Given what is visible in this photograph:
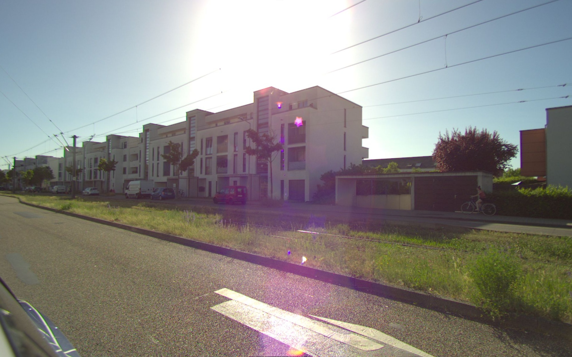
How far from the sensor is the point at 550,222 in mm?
13770

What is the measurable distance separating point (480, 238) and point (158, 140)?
53102 millimetres

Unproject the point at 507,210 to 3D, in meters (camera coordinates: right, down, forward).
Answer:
(12.96, 1.85, 17.07)

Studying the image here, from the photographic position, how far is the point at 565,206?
1543cm

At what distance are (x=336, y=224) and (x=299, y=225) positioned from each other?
6.04ft

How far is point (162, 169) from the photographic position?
52.0m

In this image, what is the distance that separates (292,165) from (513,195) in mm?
19914

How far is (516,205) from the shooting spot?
16828 mm

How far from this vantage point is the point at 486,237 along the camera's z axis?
318 inches

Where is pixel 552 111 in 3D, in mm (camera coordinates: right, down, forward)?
(17117, -4077, 18802)

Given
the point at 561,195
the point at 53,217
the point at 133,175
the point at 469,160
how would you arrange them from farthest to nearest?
the point at 133,175 > the point at 469,160 > the point at 561,195 > the point at 53,217

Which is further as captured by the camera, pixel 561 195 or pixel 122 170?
pixel 122 170

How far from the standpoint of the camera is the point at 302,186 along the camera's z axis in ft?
103

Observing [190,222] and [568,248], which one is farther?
[190,222]

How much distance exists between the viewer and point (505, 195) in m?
17.2

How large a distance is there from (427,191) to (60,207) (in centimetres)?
2288

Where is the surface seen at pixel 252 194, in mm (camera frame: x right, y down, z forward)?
(-3136, 1765, 32509)

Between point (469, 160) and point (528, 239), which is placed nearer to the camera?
point (528, 239)

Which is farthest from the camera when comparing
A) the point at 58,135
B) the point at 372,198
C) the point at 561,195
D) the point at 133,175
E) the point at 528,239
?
the point at 133,175

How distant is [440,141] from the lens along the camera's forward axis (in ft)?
90.5

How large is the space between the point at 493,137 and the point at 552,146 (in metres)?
5.30

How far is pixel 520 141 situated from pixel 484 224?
1245 cm

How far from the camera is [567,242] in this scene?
7.98 m
